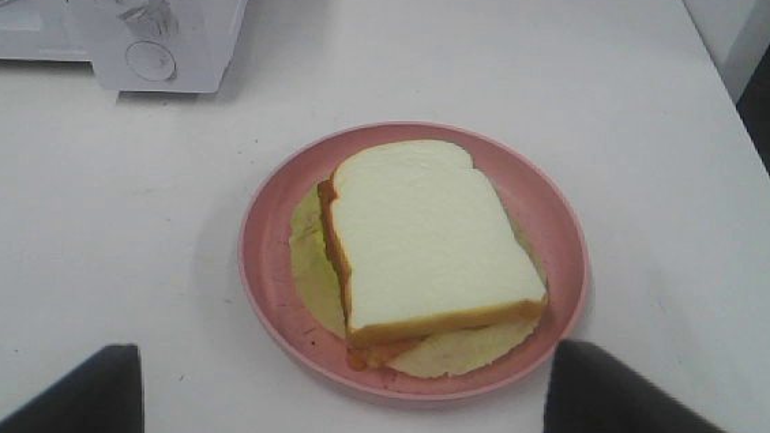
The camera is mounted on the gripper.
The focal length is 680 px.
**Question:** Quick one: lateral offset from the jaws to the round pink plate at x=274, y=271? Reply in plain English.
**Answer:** It comes to 3.8cm to the left.

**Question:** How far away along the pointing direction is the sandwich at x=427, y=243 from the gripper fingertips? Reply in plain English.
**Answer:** Around 25.1cm to go.

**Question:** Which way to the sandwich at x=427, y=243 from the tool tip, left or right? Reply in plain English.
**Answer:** I'm going with right.

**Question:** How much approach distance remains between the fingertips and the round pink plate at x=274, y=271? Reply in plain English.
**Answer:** About 28.4cm along the axis.

